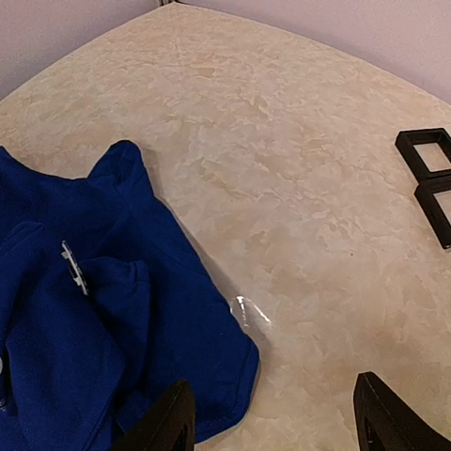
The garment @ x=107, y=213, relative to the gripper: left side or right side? I'd say left.
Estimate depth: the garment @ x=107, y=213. Somewhere near 27.8 cm.
